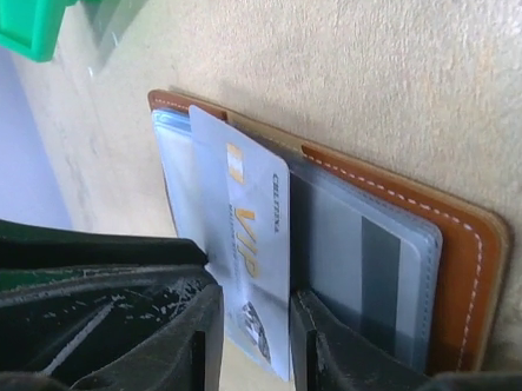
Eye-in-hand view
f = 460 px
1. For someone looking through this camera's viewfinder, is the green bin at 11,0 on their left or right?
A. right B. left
B
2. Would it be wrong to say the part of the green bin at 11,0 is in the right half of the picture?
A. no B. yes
B
